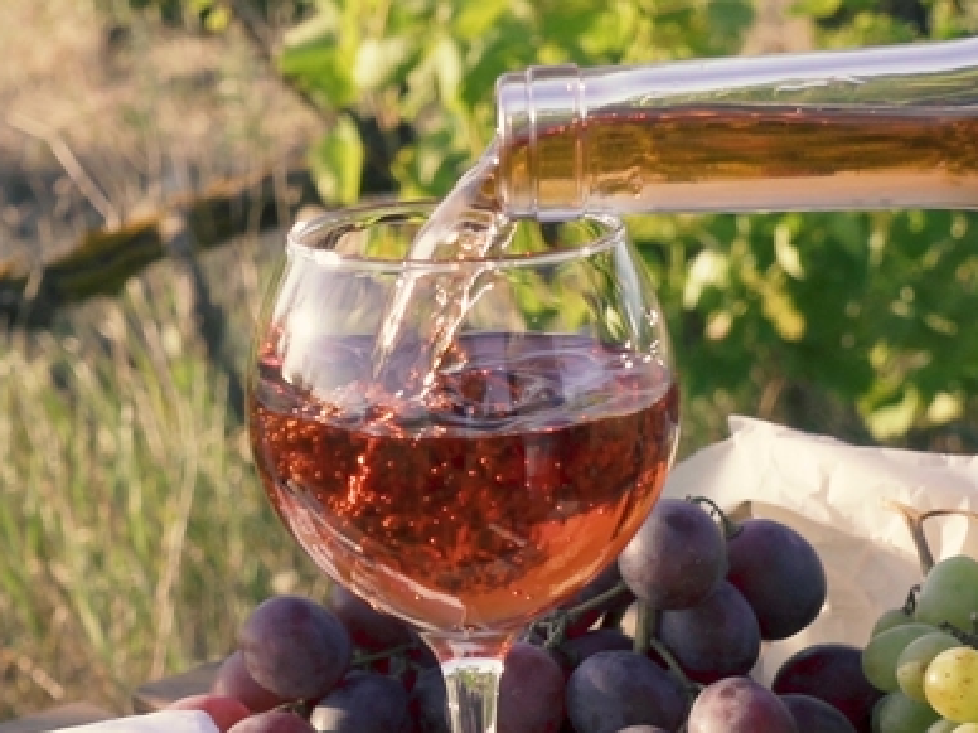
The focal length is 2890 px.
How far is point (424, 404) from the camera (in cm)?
56.6
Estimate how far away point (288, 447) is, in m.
0.58
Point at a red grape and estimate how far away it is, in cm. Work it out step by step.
Location: (621, 696)
Edges: (568, 696), (684, 696)
Size in pixels = 684 - 568 = 116 px
True size ≈ 2.5 cm
Distance from the camera = focal length · true size / size in pixels = 2890 · 2.5 / 116 = 62.3 cm
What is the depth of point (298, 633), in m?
0.66
